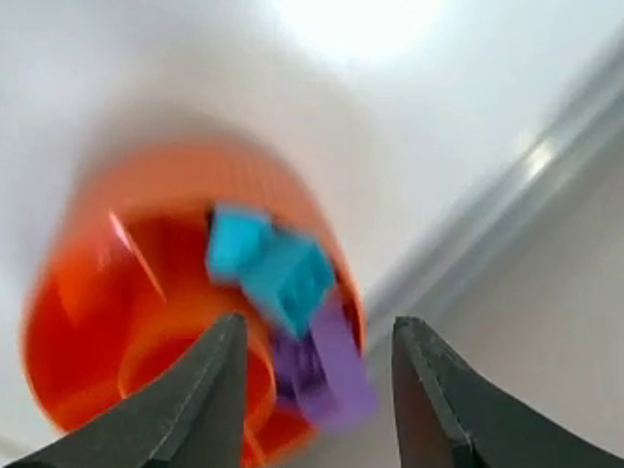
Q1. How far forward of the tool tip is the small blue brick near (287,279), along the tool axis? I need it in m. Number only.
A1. 0.103

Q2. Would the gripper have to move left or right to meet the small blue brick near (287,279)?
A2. left

